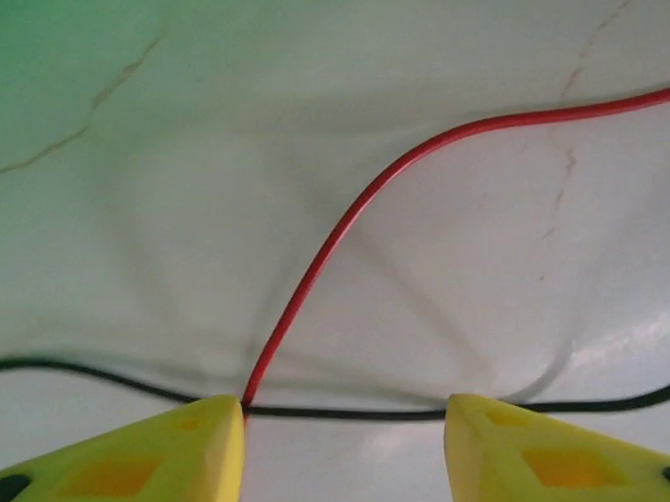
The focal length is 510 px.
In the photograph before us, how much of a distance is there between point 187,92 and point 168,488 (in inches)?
3.73

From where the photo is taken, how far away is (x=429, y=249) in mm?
133

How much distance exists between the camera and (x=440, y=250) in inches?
5.25

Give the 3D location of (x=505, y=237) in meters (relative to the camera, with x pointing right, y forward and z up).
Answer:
(0.045, 0.132, 0.004)

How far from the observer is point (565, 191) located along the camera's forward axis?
12.9 centimetres

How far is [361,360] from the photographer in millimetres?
141

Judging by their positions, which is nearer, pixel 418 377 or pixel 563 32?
pixel 563 32

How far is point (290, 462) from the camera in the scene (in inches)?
5.90

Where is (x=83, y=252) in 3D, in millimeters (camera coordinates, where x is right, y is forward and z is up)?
(-68, 136, 0)

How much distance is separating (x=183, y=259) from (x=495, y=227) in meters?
0.083

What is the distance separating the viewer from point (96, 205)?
0.435 feet

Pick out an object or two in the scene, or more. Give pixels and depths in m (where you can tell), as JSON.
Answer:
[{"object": "counter", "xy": [463, 55], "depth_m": 0.121}, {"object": "red wire", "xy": [352, 213]}, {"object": "black wire", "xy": [40, 365]}]

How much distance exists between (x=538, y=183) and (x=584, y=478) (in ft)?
0.253

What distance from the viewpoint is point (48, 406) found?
0.147 metres

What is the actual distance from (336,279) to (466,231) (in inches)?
1.45

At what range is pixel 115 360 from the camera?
0.143m

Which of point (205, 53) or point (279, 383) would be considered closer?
point (205, 53)

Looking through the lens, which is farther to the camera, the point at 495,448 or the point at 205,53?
the point at 205,53
